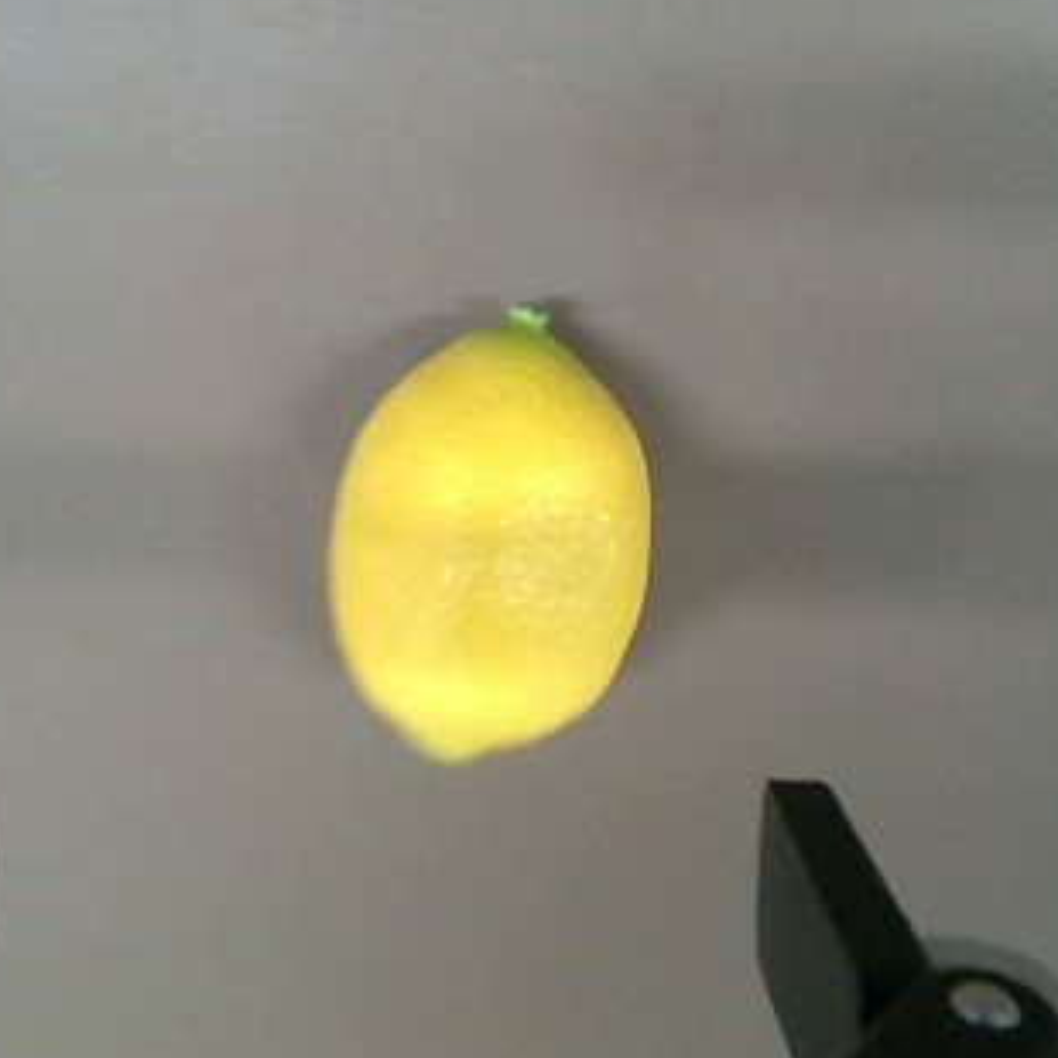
### Let's figure out how wide the lemon seen at (494, 484) is. Use mm. Reply in plain English.
Roughly 68 millimeters.

### Give the depth of the lemon seen at (494, 484) relative to the camera. Use mm. Reply in plain English.
Close to 235 millimeters.

